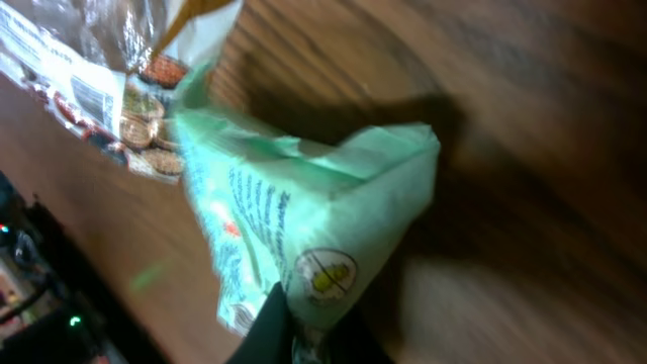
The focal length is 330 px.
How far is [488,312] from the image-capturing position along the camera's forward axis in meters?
0.089

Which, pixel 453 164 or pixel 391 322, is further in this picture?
pixel 391 322

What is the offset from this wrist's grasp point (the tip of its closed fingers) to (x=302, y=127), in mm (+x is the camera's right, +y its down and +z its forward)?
(-5, -51, 7)

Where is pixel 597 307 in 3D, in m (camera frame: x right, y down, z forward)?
(0.062, 0.028, 0.072)

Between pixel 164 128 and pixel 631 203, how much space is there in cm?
13.7

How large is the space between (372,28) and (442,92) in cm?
2.2

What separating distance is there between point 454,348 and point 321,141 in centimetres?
7.6

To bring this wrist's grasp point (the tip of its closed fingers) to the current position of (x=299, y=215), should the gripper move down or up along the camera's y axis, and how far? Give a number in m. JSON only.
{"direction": "up", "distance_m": 0.027}

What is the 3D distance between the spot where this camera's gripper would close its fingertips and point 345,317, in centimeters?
2.5

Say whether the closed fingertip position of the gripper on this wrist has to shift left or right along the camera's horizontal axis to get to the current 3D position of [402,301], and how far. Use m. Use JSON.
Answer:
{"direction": "right", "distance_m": 0.027}

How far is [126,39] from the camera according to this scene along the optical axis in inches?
3.86

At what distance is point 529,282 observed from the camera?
3.11 inches

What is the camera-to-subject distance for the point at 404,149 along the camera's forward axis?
7.3cm

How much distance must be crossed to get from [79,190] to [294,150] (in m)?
0.267

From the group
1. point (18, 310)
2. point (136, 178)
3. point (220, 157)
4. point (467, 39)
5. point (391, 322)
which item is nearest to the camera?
point (467, 39)

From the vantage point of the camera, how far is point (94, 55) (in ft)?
0.335

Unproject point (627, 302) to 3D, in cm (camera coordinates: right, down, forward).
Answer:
(6.4, 2.6, 6.8)

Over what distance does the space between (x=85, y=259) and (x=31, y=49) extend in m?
0.320

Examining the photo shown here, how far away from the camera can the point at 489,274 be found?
0.084 metres

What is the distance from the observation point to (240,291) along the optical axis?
0.125m

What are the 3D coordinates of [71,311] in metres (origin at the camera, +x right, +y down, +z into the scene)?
(-0.248, 0.131, 0.323)

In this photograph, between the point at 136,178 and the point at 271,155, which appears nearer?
the point at 271,155

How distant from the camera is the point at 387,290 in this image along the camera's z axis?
4.25 inches

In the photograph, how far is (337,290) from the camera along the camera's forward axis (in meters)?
0.072

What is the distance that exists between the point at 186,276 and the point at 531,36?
0.209 meters

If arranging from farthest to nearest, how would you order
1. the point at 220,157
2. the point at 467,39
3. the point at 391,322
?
the point at 391,322
the point at 220,157
the point at 467,39

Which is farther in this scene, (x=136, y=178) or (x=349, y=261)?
(x=136, y=178)
